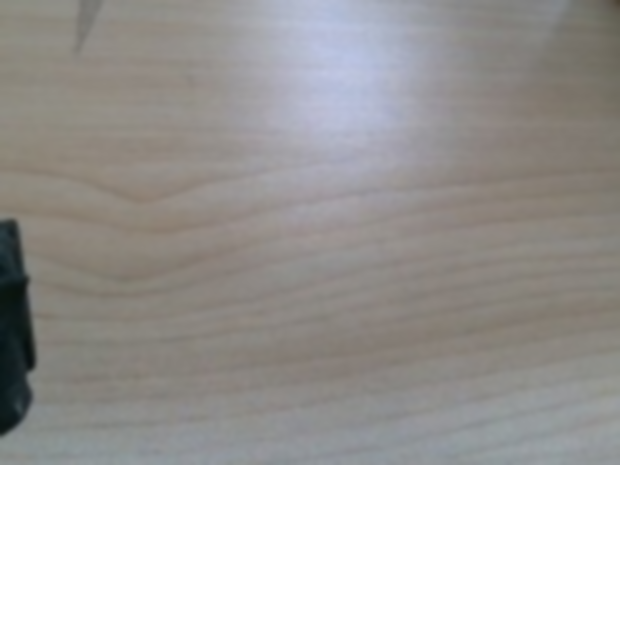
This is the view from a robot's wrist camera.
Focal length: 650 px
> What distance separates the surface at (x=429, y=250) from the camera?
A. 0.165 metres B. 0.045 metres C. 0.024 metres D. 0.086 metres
A
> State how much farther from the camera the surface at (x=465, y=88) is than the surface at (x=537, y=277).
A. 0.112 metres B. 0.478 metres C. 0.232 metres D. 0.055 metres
D
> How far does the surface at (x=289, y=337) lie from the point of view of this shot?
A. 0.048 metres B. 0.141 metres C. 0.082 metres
B
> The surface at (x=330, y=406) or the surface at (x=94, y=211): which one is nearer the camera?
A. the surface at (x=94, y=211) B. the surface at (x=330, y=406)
B
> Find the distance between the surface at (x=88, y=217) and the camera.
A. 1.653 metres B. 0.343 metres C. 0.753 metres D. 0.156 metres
D
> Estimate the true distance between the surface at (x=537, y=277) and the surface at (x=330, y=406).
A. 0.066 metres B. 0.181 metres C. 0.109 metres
A
